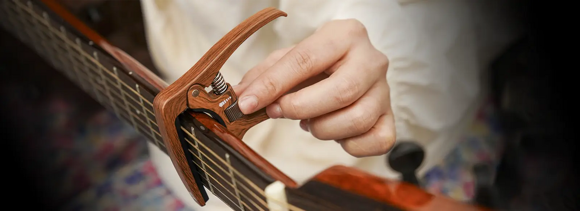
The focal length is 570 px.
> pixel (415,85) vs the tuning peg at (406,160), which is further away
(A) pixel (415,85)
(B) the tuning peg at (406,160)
A
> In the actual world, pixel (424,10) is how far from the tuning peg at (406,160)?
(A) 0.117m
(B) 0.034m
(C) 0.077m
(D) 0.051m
A
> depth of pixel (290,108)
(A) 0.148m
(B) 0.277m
B
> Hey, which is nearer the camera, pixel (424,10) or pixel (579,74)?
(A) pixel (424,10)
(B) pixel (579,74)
B
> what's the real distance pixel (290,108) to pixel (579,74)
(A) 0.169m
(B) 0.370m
A
